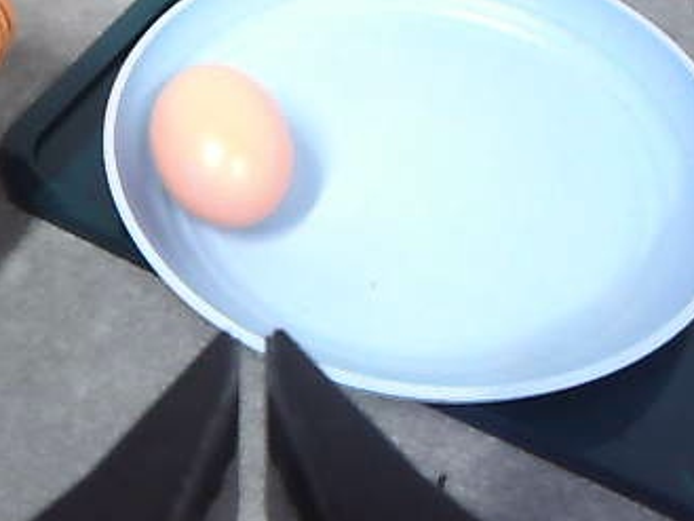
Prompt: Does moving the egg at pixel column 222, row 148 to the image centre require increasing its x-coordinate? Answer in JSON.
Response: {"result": "yes"}

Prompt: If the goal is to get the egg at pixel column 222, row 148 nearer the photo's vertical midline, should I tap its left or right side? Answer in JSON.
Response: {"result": "left"}

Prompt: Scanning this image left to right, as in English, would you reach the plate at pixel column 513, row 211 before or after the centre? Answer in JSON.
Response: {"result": "after"}

